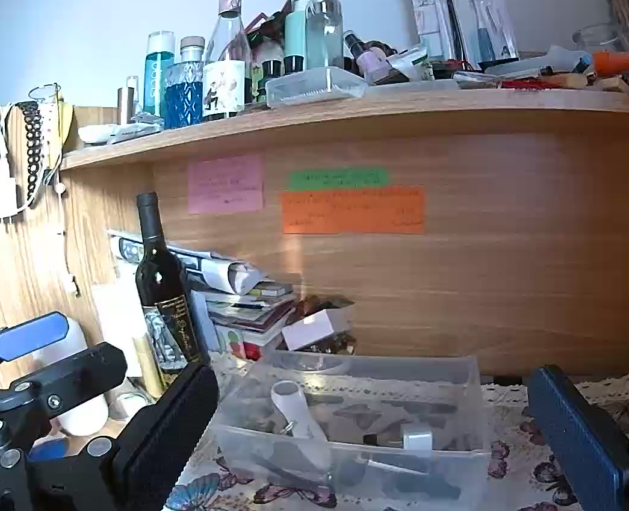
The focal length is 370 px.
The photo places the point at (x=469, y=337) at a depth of 47.2cm.
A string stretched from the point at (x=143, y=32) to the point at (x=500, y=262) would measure 74.5cm.
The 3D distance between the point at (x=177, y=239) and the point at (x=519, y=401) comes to 59.0cm.
